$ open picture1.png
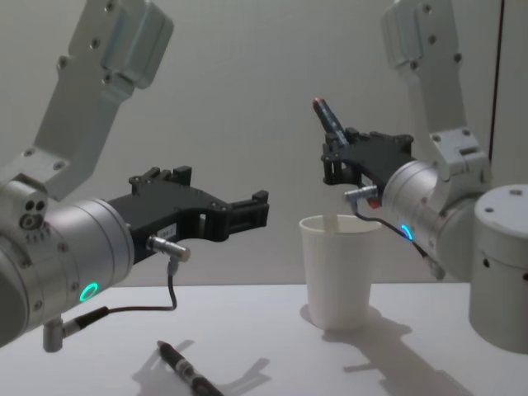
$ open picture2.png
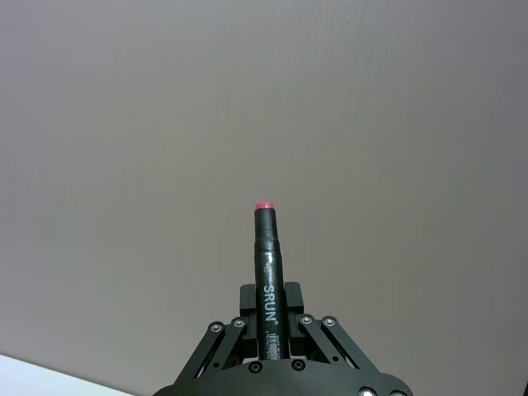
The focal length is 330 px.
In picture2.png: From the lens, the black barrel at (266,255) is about 16.0 centimeters away.
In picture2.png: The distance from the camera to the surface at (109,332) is 34.5 centimeters.
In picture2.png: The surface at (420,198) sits 26.3 centimeters from the camera.
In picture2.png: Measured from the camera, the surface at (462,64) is 24.1 centimeters away.
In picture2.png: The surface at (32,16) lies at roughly 30.7 centimeters from the camera.
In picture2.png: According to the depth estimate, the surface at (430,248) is 26.8 centimeters from the camera.
